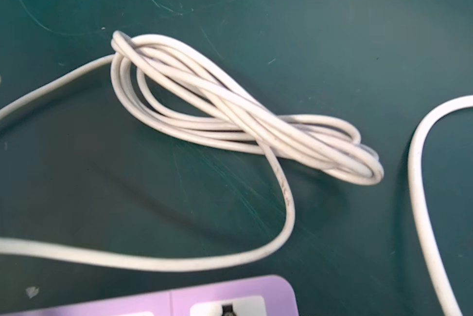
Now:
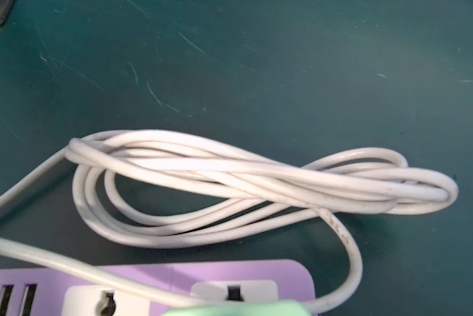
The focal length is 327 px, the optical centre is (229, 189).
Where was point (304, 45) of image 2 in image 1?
out of view
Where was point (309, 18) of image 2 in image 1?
out of view
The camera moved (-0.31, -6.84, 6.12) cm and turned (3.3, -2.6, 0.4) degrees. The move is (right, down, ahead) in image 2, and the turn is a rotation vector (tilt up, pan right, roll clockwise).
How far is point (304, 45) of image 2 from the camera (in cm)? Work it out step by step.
Match in image 1: out of view, so can't triangulate
Depth by eye ≈ 21.9 cm
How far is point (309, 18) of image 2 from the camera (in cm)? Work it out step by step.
Match in image 1: out of view, so can't triangulate
Depth by eye ≈ 22.9 cm
